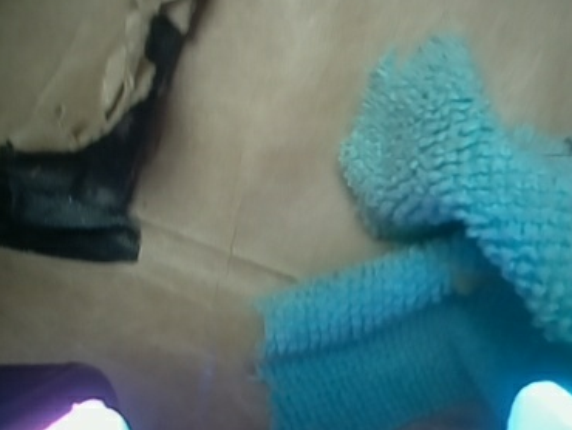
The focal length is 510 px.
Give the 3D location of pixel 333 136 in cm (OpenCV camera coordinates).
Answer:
(1.0, -1.6, 10.6)

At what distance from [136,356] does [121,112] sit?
5.8 cm

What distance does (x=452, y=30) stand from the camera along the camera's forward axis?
10.1 cm

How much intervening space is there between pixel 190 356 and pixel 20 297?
4.2cm

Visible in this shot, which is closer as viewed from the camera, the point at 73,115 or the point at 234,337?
the point at 73,115

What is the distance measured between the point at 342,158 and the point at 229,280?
0.036 metres

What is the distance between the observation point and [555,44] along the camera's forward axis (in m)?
0.099

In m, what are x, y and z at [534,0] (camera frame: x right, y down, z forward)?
(0.049, -0.043, 0.098)

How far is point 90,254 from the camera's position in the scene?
113 millimetres

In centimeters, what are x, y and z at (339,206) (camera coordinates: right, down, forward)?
(1.1, -0.2, 10.7)

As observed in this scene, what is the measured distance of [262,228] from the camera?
0.358ft

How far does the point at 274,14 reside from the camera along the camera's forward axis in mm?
104

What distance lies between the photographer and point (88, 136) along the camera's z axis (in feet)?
0.276

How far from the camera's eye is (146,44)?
0.090 metres

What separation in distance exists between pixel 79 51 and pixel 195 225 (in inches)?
1.65

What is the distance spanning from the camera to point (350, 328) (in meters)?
0.096

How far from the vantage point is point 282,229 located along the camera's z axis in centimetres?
10.9

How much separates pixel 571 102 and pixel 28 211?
0.377 ft

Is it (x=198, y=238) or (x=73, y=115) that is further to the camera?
(x=198, y=238)

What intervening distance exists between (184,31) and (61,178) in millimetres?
39

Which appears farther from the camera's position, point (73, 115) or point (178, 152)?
point (178, 152)
